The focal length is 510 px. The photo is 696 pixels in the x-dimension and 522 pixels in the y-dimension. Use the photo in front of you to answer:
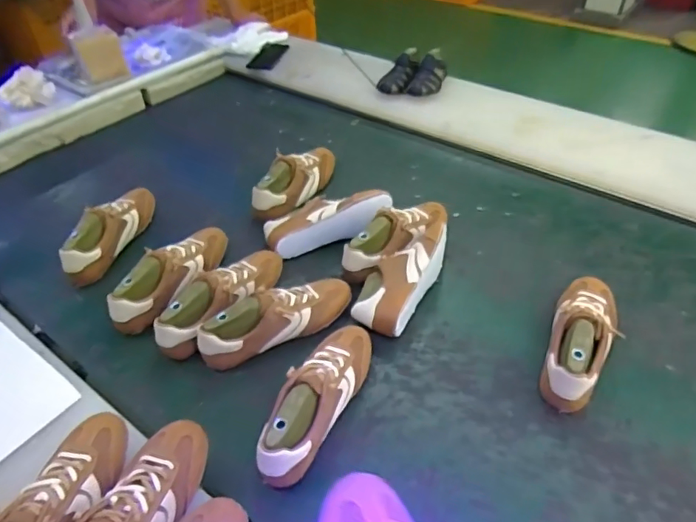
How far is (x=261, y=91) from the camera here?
1.359m

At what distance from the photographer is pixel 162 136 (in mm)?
1260

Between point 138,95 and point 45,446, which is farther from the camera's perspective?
point 138,95

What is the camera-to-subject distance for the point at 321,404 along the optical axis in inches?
23.97

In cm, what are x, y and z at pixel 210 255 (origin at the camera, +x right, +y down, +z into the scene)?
(-23.5, -1.0, 87.4)

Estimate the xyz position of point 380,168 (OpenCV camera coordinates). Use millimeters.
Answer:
(70, -200, 1110)

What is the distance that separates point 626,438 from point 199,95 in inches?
49.15

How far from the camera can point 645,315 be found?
0.795 m

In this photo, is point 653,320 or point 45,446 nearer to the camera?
point 45,446

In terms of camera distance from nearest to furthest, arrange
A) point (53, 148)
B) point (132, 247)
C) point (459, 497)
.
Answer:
point (459, 497) < point (132, 247) < point (53, 148)

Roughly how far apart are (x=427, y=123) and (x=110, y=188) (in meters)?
0.734

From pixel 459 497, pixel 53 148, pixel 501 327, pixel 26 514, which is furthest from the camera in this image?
pixel 53 148

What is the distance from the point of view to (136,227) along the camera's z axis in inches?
36.78

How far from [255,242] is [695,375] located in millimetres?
759

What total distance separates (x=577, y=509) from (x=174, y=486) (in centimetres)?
44.6

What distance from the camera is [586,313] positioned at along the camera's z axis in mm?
684

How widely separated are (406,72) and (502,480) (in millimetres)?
986

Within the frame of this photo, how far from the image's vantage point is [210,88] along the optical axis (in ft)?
4.571

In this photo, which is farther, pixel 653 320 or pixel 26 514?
pixel 653 320

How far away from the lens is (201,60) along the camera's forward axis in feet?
4.782

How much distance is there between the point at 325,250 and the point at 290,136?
0.425 meters

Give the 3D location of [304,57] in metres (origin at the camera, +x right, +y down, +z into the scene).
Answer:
(-0.115, -0.543, 1.360)

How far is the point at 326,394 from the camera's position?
61.3 centimetres
